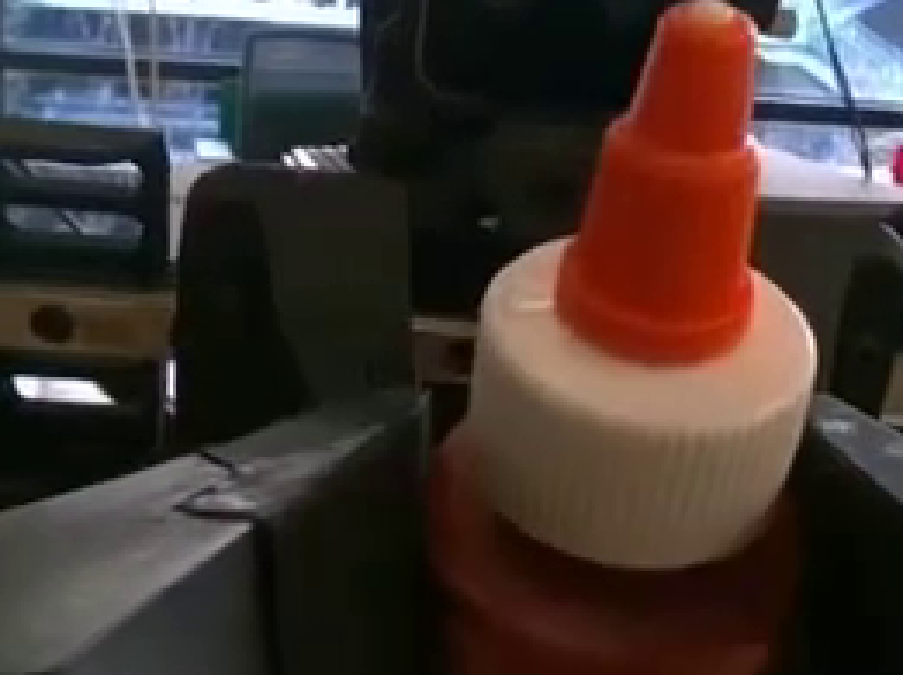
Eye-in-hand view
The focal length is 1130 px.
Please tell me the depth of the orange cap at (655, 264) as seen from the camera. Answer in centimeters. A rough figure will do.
I'd say 8 centimeters.

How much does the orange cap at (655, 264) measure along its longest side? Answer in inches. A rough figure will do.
I'd put the orange cap at (655, 264) at 1 inch.

